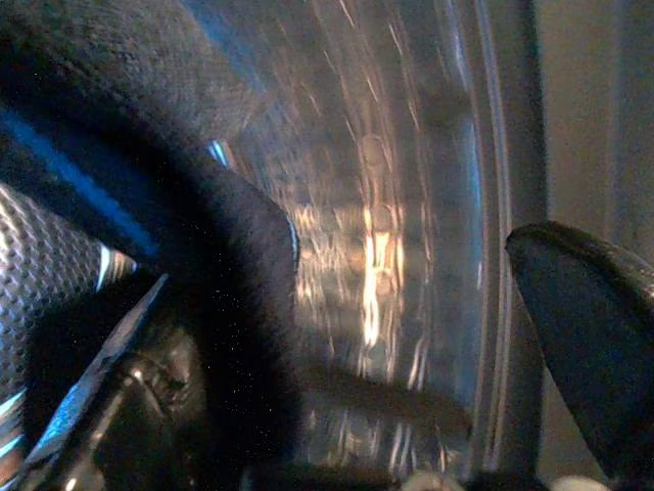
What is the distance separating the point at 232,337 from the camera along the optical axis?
61mm

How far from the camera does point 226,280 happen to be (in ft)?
0.199

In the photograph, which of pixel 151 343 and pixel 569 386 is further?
pixel 569 386

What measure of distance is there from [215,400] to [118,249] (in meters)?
0.027

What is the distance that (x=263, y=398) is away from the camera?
64mm

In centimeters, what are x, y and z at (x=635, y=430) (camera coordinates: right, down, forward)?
(4.6, 2.9, 6.2)

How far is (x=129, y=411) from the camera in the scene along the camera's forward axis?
0.054 meters

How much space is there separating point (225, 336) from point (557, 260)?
63mm

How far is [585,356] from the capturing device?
7.4cm

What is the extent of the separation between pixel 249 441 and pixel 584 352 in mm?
60

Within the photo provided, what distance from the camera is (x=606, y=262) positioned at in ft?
0.225

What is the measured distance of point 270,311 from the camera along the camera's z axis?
0.064 m

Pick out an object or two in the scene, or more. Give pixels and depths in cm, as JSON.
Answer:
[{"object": "dark garment", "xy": [205, 205], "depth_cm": 6.0}]

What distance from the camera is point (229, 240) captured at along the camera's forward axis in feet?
0.199

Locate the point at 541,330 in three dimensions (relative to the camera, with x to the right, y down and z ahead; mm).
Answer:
(44, 19, 85)

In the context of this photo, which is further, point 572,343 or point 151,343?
point 572,343
